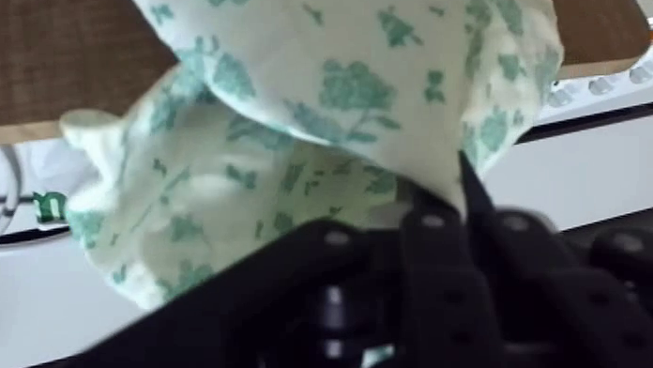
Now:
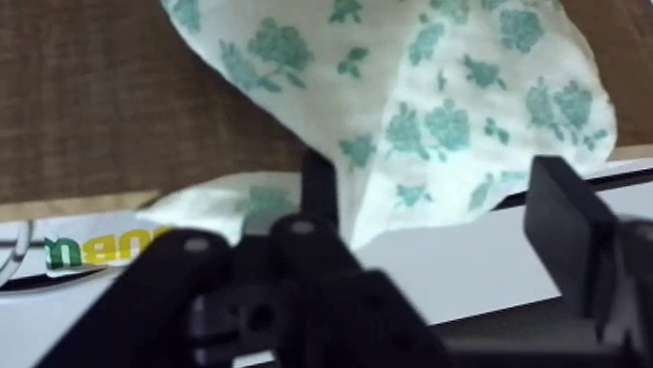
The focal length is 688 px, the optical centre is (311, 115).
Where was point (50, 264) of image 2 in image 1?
[40, 218]
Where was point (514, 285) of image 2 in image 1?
hidden
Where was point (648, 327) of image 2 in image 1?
on the gripper
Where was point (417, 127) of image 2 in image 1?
hidden
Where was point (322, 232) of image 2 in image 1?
on the gripper
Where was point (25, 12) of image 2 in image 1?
out of view
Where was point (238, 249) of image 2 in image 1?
on the gripper
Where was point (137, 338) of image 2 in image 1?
on the gripper
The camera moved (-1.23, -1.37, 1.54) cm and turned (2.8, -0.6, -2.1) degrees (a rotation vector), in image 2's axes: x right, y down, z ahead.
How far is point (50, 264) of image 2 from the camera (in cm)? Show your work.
Match in image 1: (40, 218)
Lens distortion: small
With the camera's turn undone = (40, 218) rotated by (-2.8, 0.6, 2.1) degrees = (42, 242)
Disparity in y = 242 − 264 = -22 px
Pixels from centre = 242 − 115 = 127 px
Depth = (focal length × move down − pixels from centre × move ahead) ÷ disparity = (688 × (-1.37) − 127 × 1.54) ÷ (-22) = (-942.56 − 195.58) ÷ (-22) = -1138.14 ÷ (-22) = 51.7 cm
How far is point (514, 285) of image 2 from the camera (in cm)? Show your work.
Match in image 1: hidden, so can't triangulate
Depth by eye ≈ 72.3 cm
